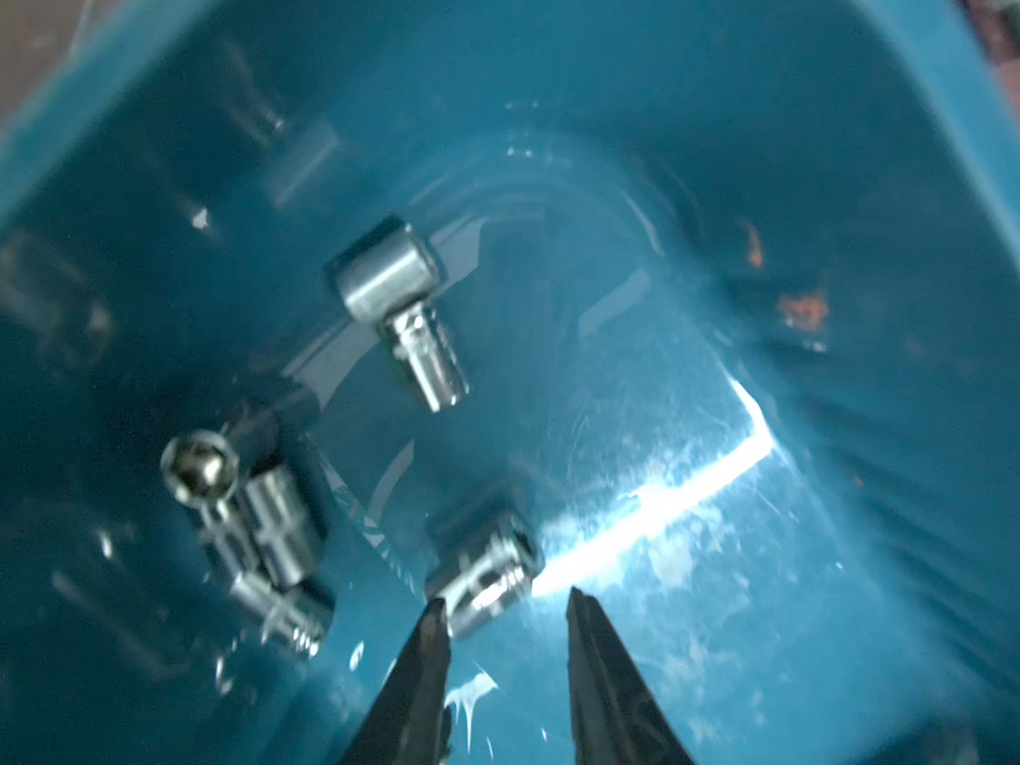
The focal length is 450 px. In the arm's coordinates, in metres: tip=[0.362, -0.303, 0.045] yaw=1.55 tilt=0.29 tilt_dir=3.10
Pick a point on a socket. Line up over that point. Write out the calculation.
Socket: at (485, 577)
Spot straight below the gripper: (511, 573)
Gap right in the picture ≈ -0.006 m
Gap up in the picture ≈ -0.001 m
Picture right, in the arm's axes = (cos(yaw), sin(yaw)) = (cos(1.55), sin(1.55)) = (0.021, 1.000)
Picture up, in the arm's axes = (-sin(yaw), cos(yaw)) = (-1.000, 0.021)
Move = gap right × picture right + gap up × picture up = -0.006 × (0.021, 1.000) + (-0.001) × (-1.000, 0.021) = (0.001, -0.006) m
Goal = tip + move = (0.362, -0.303) + (0.001, -0.006) = (0.363, -0.309) m
Length of the move = √(0.001² + (-0.006)²) = 0.006 m
Already lined up (within 0.02 m)? 0.006 < 0.02, so yes
